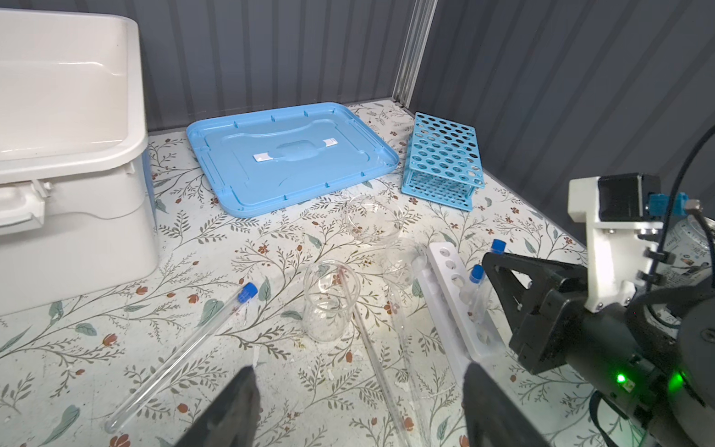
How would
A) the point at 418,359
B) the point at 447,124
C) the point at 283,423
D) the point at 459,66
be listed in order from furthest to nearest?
the point at 459,66 → the point at 447,124 → the point at 418,359 → the point at 283,423

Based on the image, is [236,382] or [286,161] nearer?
[236,382]

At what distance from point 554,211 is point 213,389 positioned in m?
0.657

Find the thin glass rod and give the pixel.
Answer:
[374, 360]

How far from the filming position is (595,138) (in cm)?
53.4

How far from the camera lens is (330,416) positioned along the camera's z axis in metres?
0.300

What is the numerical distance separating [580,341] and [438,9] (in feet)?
2.403

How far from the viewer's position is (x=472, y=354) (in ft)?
1.066

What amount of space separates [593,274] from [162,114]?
667mm

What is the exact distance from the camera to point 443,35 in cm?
71.7

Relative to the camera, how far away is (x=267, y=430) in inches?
11.19

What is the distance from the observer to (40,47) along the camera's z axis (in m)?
0.388

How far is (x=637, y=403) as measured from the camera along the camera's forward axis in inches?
7.65

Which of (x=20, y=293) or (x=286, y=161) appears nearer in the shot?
(x=20, y=293)

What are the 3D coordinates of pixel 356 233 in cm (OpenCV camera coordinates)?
(-0.1, 1.3, 46.4)

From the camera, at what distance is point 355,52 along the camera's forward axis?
2.321 feet

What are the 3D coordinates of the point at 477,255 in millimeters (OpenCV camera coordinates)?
(185, 45, 477)

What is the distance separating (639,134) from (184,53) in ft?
2.507
